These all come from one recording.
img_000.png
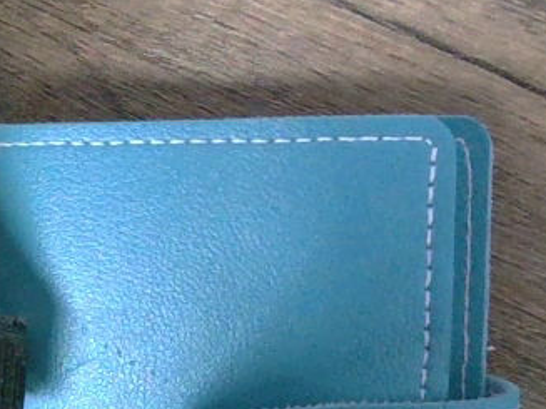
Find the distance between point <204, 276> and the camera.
~9.5 cm.
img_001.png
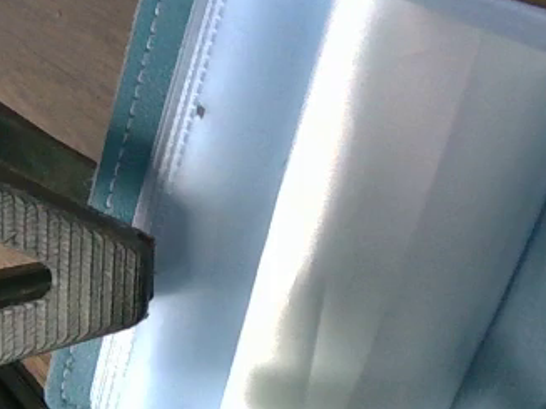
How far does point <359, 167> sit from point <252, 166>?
~1.9 cm.
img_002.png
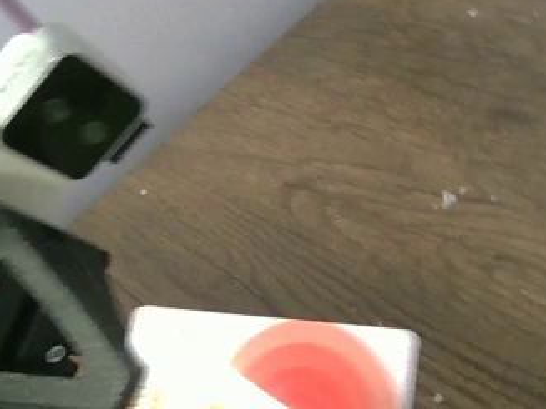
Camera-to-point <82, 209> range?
~74.2 cm.
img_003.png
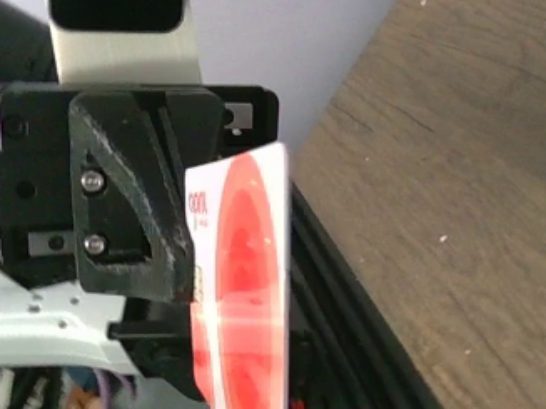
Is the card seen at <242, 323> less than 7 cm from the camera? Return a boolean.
False
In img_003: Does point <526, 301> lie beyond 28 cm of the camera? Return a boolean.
True
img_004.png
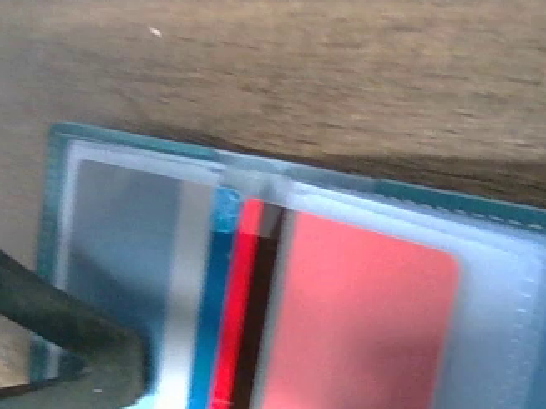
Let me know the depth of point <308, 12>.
~13.8 cm.
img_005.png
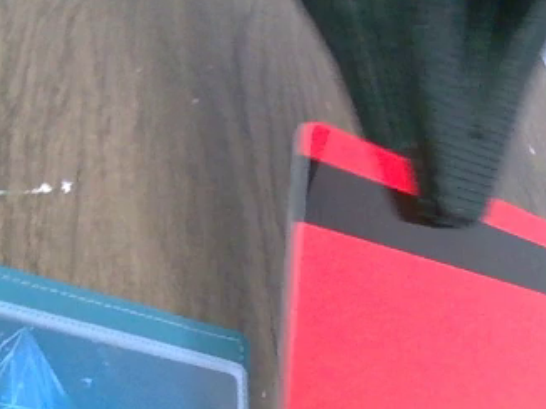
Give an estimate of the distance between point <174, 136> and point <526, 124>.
~45.7 cm.
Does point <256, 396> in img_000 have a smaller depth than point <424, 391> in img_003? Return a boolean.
True
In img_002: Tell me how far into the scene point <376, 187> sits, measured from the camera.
~53.1 cm.
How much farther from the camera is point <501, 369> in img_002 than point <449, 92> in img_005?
26.1 cm.
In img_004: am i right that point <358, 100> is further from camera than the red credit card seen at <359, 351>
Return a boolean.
True
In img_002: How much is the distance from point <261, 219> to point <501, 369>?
~24.7 cm.
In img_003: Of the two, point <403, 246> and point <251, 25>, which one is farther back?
Point <251, 25>.
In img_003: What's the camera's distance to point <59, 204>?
~22.7 cm.
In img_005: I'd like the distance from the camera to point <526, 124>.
~63.4 cm.
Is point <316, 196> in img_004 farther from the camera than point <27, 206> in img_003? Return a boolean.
False
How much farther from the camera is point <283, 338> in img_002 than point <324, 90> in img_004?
3.1 cm.
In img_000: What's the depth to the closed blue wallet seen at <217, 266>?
~9.4 cm.
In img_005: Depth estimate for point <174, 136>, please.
~27.8 cm.
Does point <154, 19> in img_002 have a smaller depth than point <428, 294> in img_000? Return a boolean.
False
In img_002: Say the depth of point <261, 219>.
~56.1 cm.
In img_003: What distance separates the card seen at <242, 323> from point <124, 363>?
~35.2 cm.
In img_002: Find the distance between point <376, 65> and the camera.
~65.5 cm.
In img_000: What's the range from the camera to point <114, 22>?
~11.4 cm.
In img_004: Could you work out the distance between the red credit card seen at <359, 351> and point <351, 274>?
~1.3 cm.
